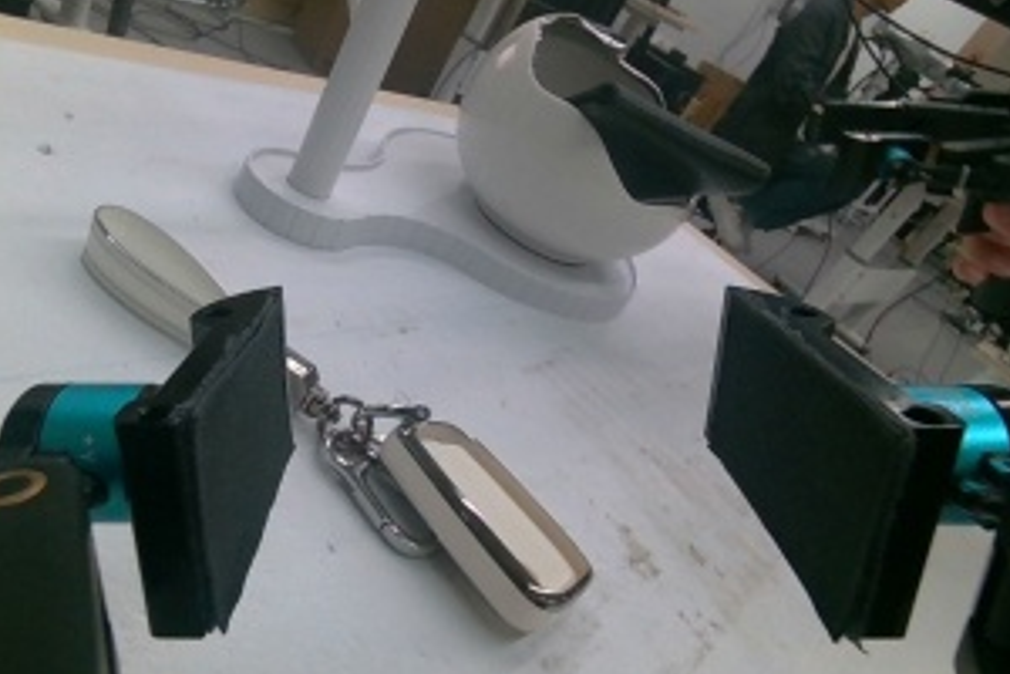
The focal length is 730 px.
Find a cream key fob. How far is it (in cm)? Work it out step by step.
Position in the image: (513, 550)
Edge pixels: (408, 425), (561, 608)
Size in pixels = √((561 - 408)² + (608 - 425)²) = 239 px
Real size ≈ 6.5 cm
Depth = focal length · real size / size in pixels = 730 · 6.5 / 239 = 19.9 cm
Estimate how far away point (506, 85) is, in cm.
34.4
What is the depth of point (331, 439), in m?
0.212
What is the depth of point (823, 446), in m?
0.082
